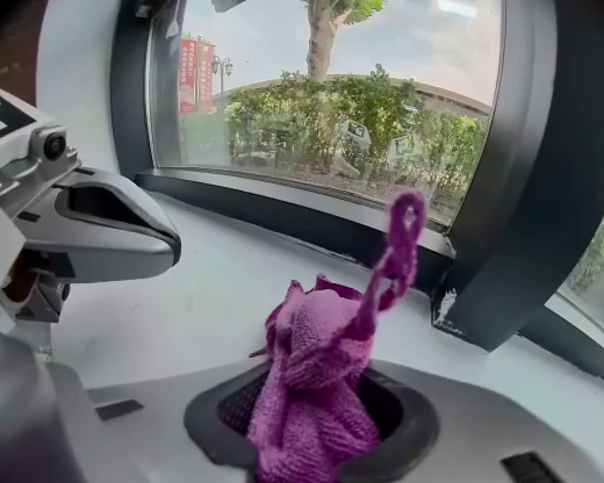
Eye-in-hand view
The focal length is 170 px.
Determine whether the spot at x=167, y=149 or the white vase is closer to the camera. I don't see any white vase in this image.
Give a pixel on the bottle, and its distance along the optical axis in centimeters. I don't see a bottle.
